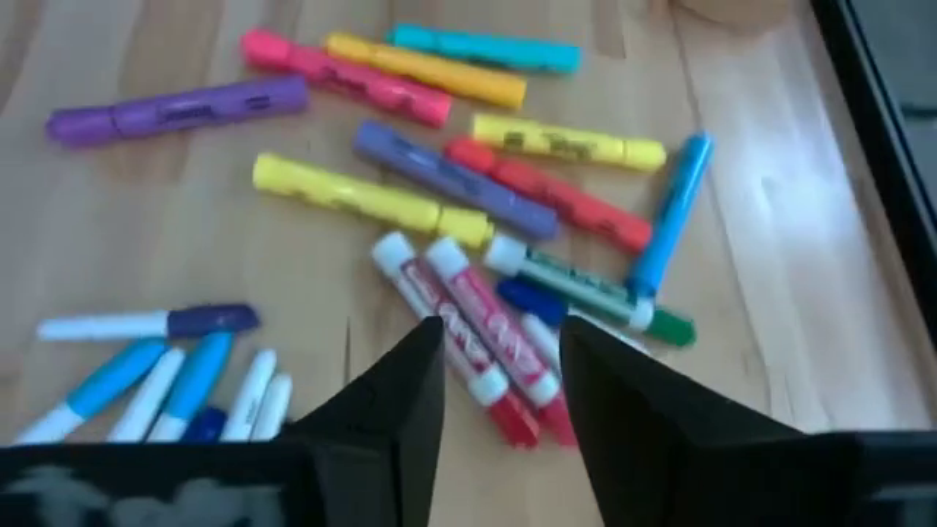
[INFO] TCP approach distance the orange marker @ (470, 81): 20 cm
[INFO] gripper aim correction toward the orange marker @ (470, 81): Left 1 cm, up 6 cm
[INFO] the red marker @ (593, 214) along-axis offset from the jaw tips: 16 cm
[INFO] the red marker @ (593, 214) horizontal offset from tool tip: Right 6 cm
